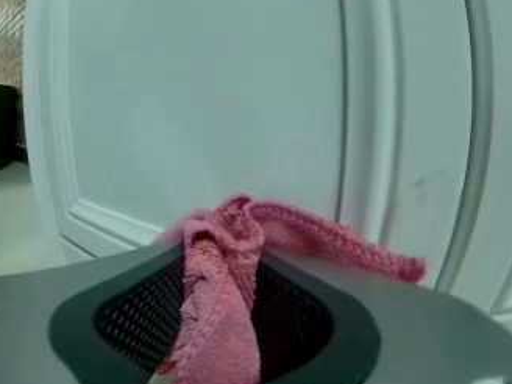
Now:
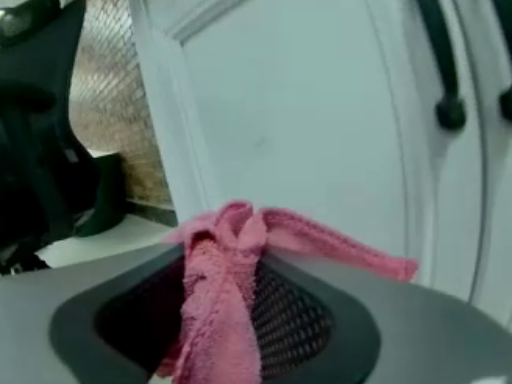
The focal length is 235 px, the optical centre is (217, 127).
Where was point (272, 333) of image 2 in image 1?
on the gripper
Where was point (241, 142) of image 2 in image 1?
out of view
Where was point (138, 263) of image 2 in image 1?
on the gripper
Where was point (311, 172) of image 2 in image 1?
out of view
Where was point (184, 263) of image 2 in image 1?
on the gripper
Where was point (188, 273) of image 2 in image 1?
on the gripper
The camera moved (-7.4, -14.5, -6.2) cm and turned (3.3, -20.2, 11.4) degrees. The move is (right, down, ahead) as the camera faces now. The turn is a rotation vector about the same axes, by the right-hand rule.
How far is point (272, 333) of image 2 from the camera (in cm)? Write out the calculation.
Match in image 1: it moves with the camera, so can't triangulate
Depth ≈ 7.9 cm
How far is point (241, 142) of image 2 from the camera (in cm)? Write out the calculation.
Match in image 1: out of view, so can't triangulate
Depth ≈ 22.8 cm
